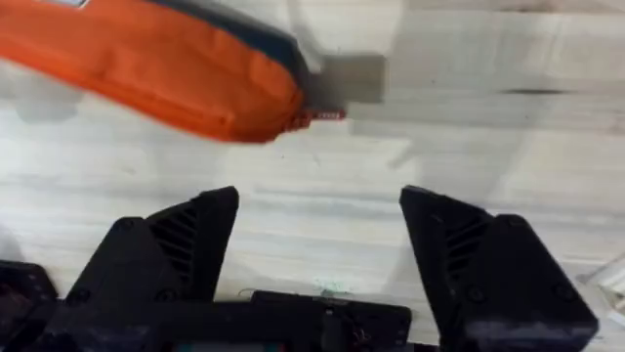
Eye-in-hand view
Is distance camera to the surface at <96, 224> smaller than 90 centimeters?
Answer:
Yes.
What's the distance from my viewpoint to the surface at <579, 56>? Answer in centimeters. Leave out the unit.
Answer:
26.3
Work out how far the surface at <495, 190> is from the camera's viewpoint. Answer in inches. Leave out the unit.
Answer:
13.2
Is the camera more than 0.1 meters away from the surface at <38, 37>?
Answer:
Yes.
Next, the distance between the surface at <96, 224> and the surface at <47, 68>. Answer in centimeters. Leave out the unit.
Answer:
27.4
